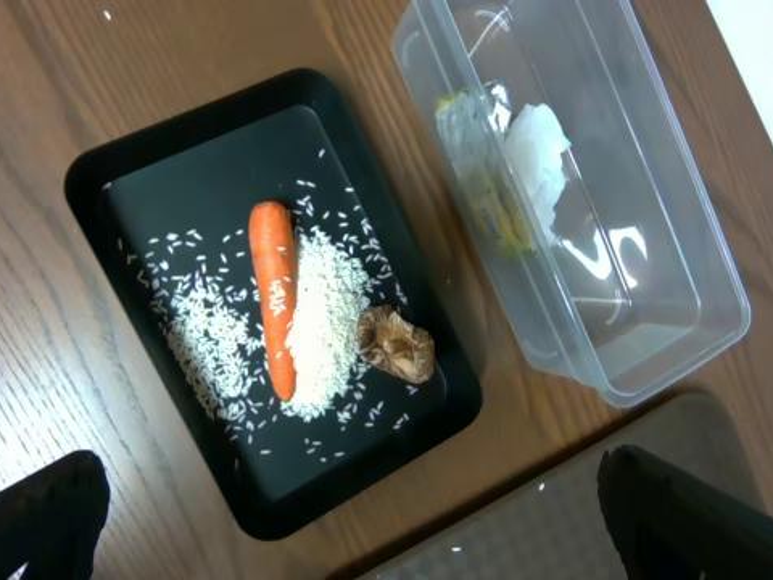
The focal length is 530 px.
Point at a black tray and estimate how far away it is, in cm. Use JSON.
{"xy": [177, 179], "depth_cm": 36.3}
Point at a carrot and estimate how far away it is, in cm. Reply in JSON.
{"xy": [271, 234], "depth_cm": 35.3}
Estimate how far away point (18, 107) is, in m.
0.343
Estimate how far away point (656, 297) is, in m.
0.419
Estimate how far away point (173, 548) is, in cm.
35.5
